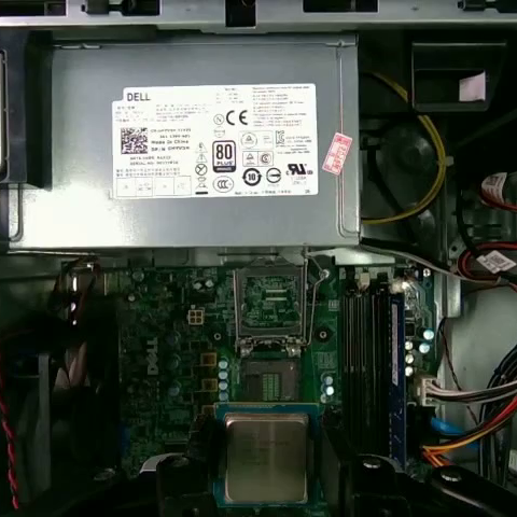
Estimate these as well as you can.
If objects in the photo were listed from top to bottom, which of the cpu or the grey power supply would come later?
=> the cpu
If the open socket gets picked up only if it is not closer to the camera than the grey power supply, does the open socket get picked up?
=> yes
